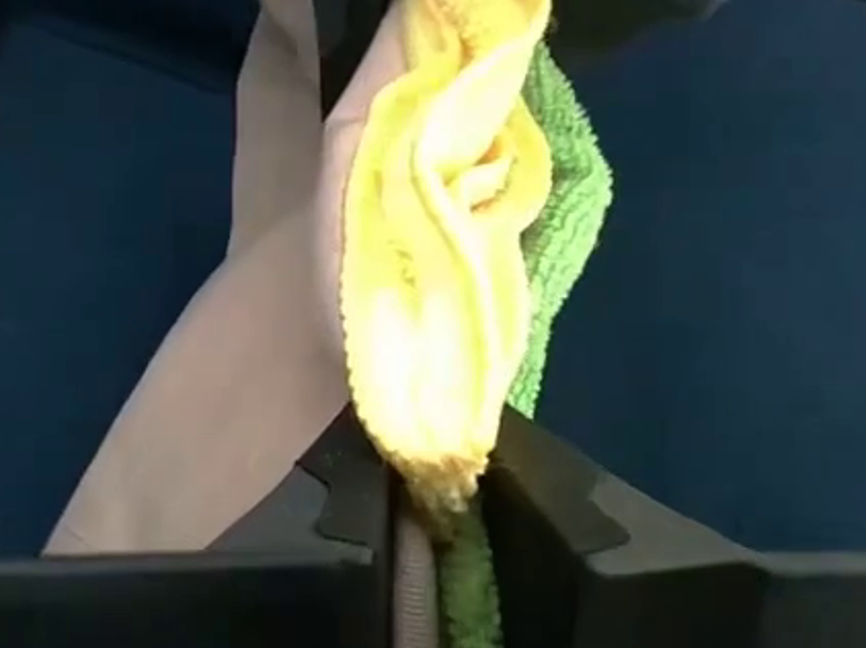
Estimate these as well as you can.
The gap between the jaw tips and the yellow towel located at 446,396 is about 24 millimeters.
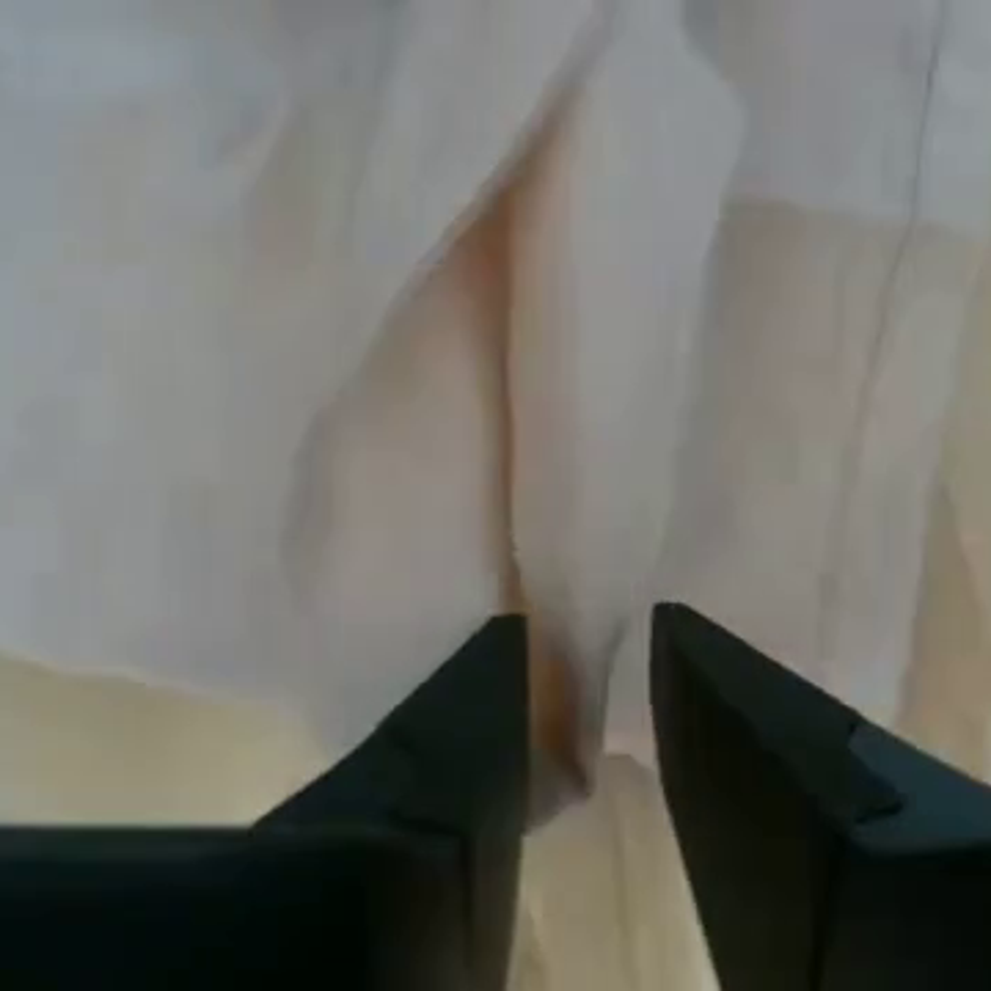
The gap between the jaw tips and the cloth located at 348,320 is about 87 millimeters.
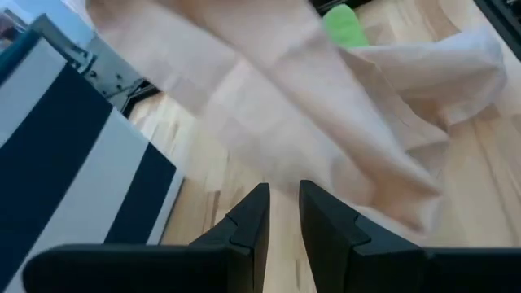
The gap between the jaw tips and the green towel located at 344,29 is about 381 millimeters.
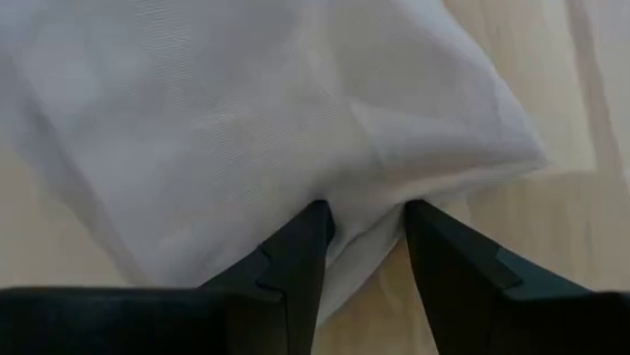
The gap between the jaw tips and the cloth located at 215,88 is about 64 millimeters.
